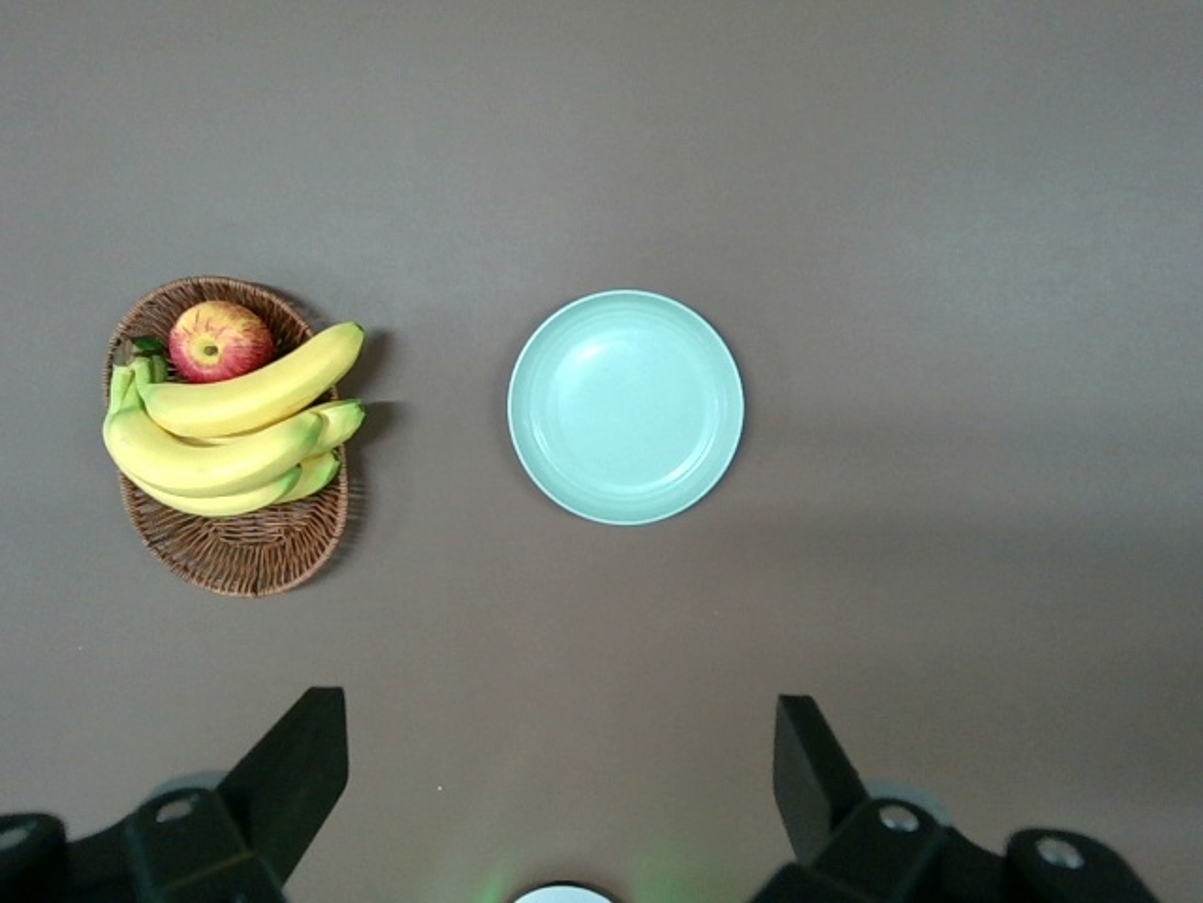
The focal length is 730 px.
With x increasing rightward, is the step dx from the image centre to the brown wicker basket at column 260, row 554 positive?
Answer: no
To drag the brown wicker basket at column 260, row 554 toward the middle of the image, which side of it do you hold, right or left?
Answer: right
